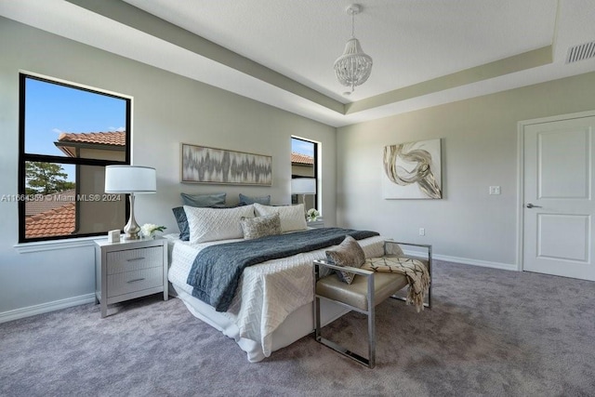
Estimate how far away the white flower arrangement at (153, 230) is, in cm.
266.0
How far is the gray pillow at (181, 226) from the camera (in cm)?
284.6
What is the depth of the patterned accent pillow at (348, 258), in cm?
202.3
